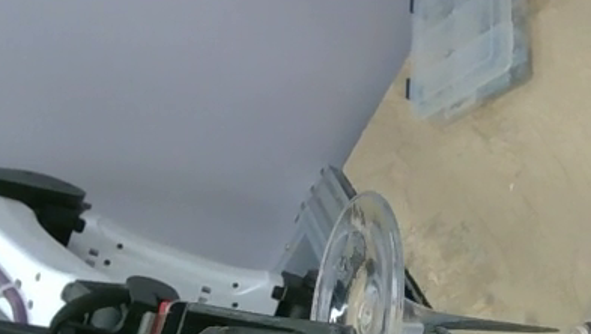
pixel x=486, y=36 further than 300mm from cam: yes
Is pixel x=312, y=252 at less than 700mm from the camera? no
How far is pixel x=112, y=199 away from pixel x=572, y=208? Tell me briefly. Straight-line distance, pixel x=112, y=199 to pixel x=572, y=208: 572mm.
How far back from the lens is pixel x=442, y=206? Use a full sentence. The camera is separated from pixel x=442, y=206 by 675mm.
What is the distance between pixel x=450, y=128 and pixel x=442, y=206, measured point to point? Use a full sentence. A string stretched from pixel x=450, y=128 to pixel x=442, y=206 would measure 89mm.
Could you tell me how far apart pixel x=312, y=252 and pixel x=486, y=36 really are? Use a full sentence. The distance of pixel x=312, y=252 from pixel x=486, y=36 is about 379mm.
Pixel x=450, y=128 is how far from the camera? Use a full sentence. Looking through the camera, pixel x=450, y=128 is about 704mm away.
